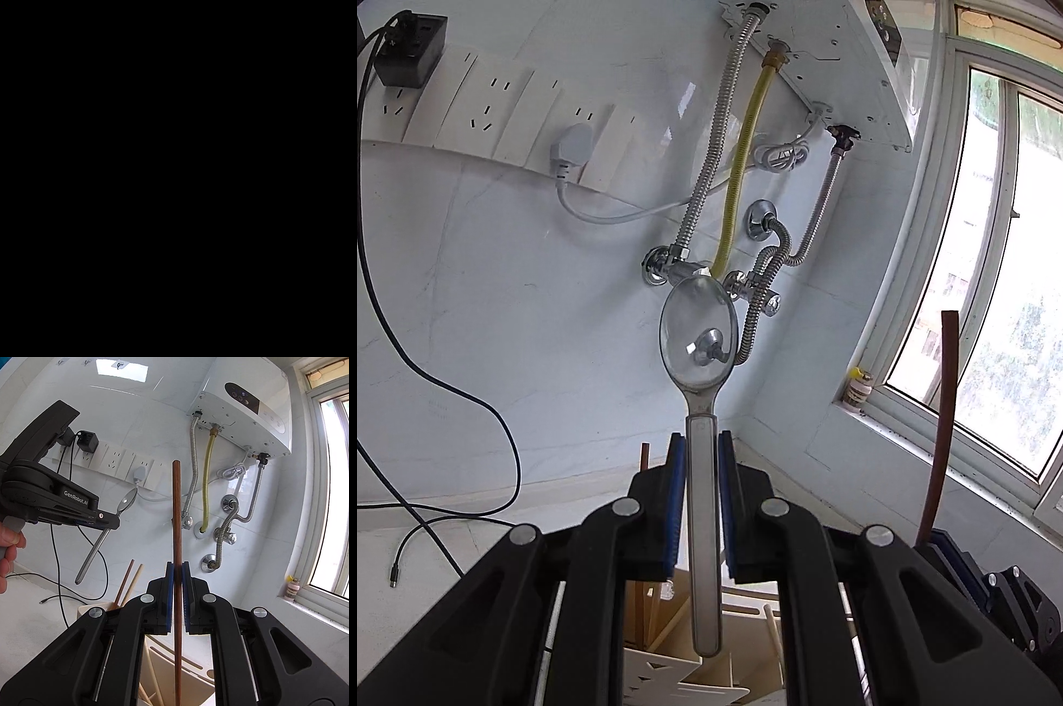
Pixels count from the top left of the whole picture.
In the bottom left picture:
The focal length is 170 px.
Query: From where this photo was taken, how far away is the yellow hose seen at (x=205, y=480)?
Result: 17.5 inches
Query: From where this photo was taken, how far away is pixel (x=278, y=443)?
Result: 14.8 inches
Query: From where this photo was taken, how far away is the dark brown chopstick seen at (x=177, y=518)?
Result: 5.2 inches
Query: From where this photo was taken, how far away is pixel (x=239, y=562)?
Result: 22.4 inches
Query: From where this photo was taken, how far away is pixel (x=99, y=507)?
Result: 16.9 inches
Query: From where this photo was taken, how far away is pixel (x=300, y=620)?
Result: 13.0 inches
